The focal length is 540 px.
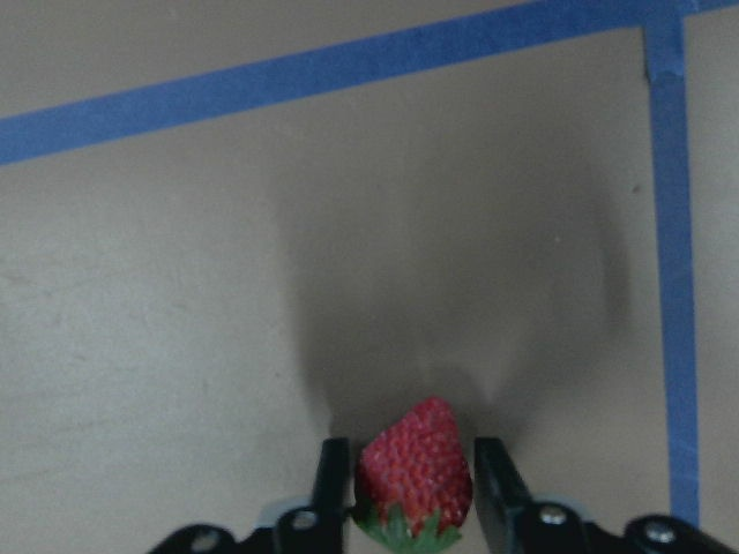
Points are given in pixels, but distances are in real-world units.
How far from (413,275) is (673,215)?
0.244 ft

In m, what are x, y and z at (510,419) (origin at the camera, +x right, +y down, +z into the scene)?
(0.042, 0.042, 0.162)

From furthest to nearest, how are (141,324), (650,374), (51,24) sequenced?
(650,374)
(141,324)
(51,24)

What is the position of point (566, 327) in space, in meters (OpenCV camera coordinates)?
(0.056, 0.014, 0.155)

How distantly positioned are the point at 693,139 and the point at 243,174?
11.9cm

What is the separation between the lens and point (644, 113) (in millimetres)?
140

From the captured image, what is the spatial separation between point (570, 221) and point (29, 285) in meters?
0.143

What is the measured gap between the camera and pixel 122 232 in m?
0.135

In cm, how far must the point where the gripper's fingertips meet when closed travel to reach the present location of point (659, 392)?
8.0

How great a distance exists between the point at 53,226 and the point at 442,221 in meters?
0.098

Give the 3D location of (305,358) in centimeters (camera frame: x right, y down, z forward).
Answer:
(-1.8, 2.2, 14.9)

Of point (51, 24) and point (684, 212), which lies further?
point (684, 212)

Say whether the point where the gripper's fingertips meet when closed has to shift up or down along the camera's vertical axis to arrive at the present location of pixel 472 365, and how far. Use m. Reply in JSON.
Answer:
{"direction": "up", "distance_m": 0.033}

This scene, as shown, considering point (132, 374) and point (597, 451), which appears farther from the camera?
point (597, 451)

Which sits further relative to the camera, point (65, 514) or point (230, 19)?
point (65, 514)

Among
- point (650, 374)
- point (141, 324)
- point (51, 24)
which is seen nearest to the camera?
point (51, 24)

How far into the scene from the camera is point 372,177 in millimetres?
138

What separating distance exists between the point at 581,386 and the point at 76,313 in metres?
0.143

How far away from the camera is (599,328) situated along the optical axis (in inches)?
6.15

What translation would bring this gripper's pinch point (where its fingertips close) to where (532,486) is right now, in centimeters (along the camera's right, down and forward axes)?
(3.9, 0.8, 0.9)

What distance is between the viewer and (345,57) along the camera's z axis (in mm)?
129

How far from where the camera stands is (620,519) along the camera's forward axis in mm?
177

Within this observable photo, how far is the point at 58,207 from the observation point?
0.432ft

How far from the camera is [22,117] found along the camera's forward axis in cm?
12.5

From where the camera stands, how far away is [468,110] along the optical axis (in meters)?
0.135

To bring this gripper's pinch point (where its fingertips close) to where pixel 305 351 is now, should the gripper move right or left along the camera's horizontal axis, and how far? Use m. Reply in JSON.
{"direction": "left", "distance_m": 0.030}

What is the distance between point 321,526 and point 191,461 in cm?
6.1
